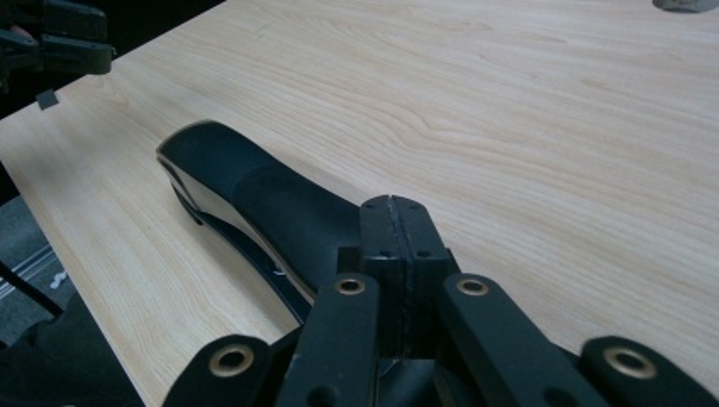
The real-world distance between pixel column 652, row 233 and pixel column 151, row 107 is approximately 44.0 cm.
Of pixel column 652, row 233 and pixel column 82, row 136, the more remote from the camera is pixel column 82, row 136.
From the lens, pixel column 151, row 107 is about 38.9 cm away.
